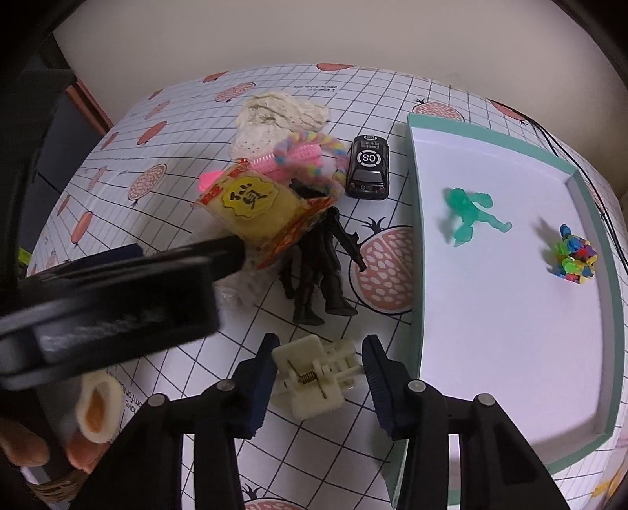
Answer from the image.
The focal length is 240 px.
Query: which one closer to camera, the cream plastic clip or the spot at x=190, y=405? Reply in plain English. Not visible? Then just say unknown.
Result: That would be the spot at x=190, y=405.
Query: How far is the teal-walled white tray at x=419, y=235 from me, looking through this camera? Measure in mm. Reply in plain English. Not visible? Then just say unknown.
Result: Depth: 138 millimetres.
Query: Which one is less deep in the scene, the spot at x=429, y=348 or the spot at x=306, y=374? Reply in plain English.
Result: Going with the spot at x=306, y=374.
Query: Tell me the distance between the camera and the spot at x=232, y=193. Measure in mm. Reply in plain English.
Result: I'd estimate 131 millimetres.
